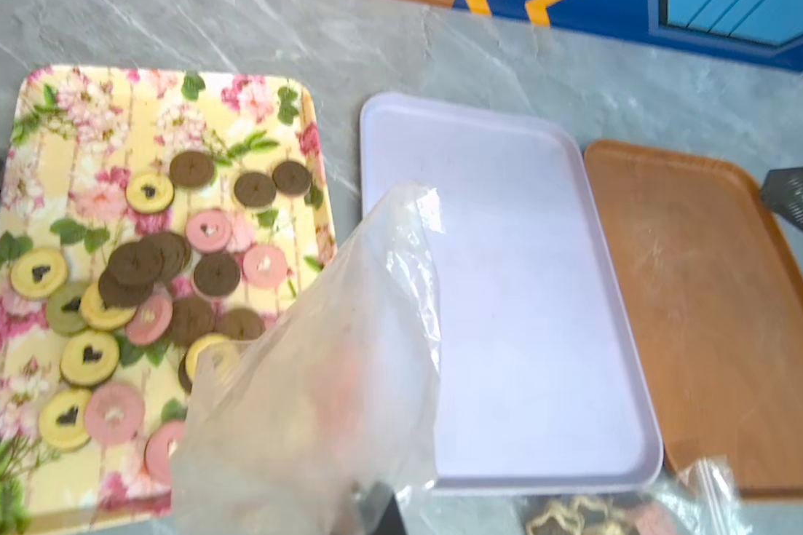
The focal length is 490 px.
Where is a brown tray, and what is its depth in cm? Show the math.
Position in the image: (752, 386)
Edges: (693, 156), (789, 499)
Span in pixels = √((789 − 693)² + (499 − 156)²) = 356 px
Real span ≈ 30.9 cm
Depth = focal length × real span ÷ span in pixels = 490 × 30.9 ÷ 356 = 42.5 cm
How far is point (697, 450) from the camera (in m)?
0.37
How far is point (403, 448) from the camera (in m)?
0.09
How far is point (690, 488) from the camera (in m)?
0.35
